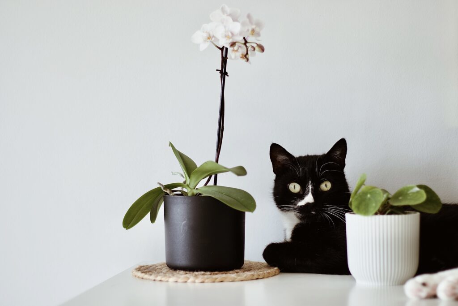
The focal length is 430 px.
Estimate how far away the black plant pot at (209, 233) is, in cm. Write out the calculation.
Endpoints: (164, 233), (245, 233)
Real size ≈ 18.2 cm
Size in pixels = 245 − 164 = 81 px
Depth = focal length × real size ÷ size in pixels = 430 × 18.2 ÷ 81 = 96.6 cm
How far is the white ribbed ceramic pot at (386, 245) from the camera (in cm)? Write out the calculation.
Endpoints: (346, 249), (419, 249)
Real size ≈ 14.0 cm
Size in pixels = 419 − 346 = 73 px
Depth = focal length × real size ÷ size in pixels = 430 × 14.0 ÷ 73 = 82.5 cm
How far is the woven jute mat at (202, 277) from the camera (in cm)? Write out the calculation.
Endpoints: (132, 274), (279, 270)
Real size ≈ 32.6 cm
Size in pixels = √((279 − 132)² + (274 − 270)²) = 147 px
Depth = focal length × real size ÷ size in pixels = 430 × 32.6 ÷ 147 = 95.4 cm
